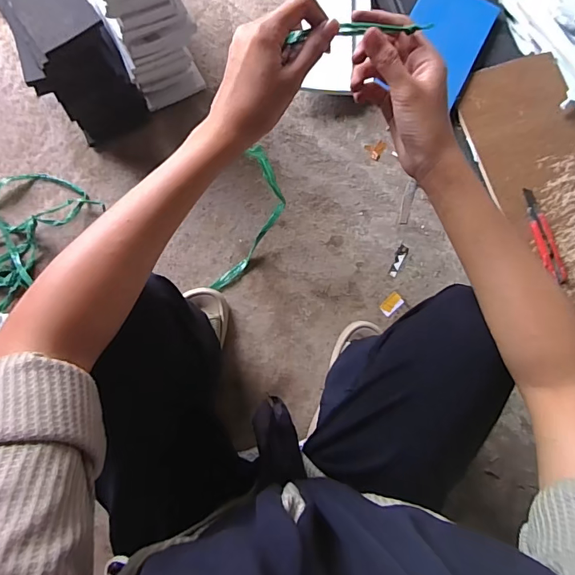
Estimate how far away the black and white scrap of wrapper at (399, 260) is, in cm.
79.6
